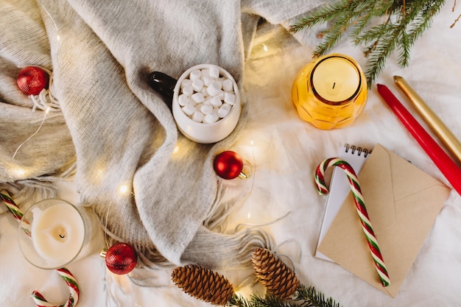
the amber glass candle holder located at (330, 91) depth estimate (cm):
75
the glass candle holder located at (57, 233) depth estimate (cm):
74
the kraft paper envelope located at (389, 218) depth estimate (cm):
77
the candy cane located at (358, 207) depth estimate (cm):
76
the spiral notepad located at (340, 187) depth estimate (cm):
79
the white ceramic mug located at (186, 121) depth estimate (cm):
75
